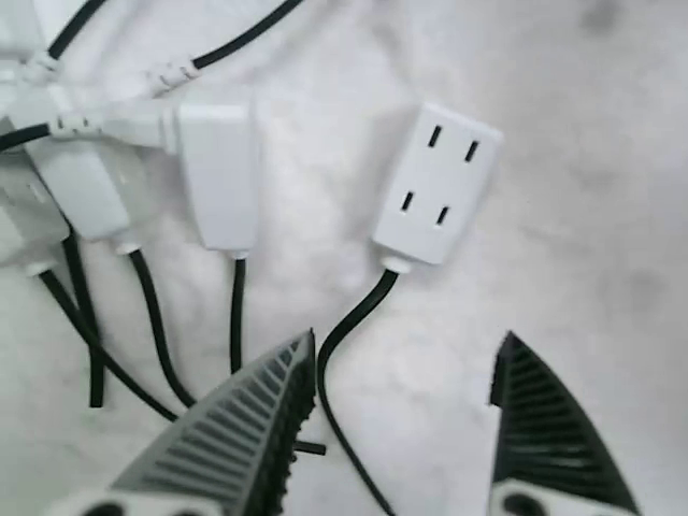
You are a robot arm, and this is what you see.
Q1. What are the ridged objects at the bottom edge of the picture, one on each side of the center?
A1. They are the fingers of a gripper.

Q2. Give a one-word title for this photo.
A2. Outlets

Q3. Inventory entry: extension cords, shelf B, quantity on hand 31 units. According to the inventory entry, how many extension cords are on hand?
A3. There are 31 units on hand.

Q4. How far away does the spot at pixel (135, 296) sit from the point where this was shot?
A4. The spot at pixel (135, 296) sits about 19.4 centimetres away.

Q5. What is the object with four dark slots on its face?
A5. It is an electrical outlet block on a cord.

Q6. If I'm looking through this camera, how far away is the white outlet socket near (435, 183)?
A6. About 15.4 centimetres.

